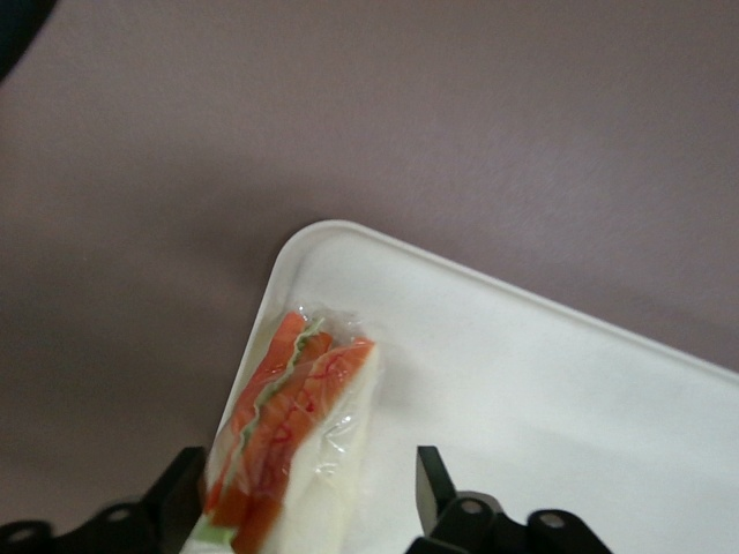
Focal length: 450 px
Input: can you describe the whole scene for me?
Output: a white tray with rounded corners sits on a plain greyish-brown surface, with a clear plastic-wrapped item in its corner that looks like a sandwich with orange-red filling. two black gripper fingers reach in from the bottom edge, and a dark shape pokes into the top left corner.
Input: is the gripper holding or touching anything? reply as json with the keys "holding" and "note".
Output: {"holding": null, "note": "fingers are open on either side of the wrapped item, no clear grip on it; can't tell if one finger is touching it"}
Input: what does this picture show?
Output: a robot gripper's open fingers over a plastic-wrapped food item with orange-red and pale layers, lying in a white tray.
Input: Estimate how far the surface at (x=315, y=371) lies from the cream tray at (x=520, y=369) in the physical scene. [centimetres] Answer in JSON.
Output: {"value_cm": 11.7}
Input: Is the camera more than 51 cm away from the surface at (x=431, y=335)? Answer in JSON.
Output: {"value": false}
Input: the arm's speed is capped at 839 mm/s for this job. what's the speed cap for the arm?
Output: 839 mm/s
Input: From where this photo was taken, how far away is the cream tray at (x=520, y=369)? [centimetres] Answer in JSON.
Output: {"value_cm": 25.0}
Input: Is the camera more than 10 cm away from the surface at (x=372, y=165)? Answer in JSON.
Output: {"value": true}
